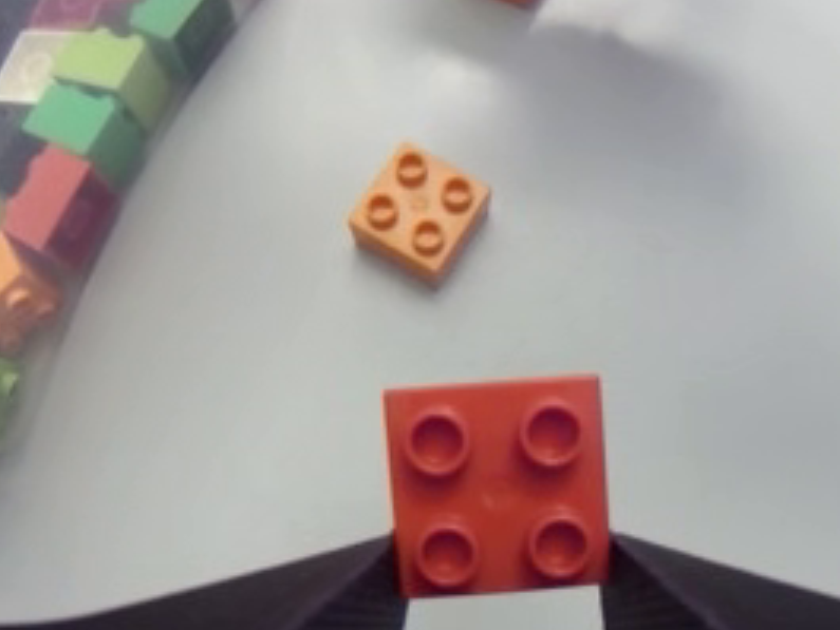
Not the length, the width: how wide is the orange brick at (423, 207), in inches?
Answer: 1.2 in
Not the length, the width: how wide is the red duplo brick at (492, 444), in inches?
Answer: 1.3 in
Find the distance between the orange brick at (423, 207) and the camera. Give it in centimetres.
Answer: 20.7 cm
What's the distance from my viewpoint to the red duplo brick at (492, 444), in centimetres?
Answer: 10.8 cm
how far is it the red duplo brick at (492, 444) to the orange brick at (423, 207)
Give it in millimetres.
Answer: 116 mm
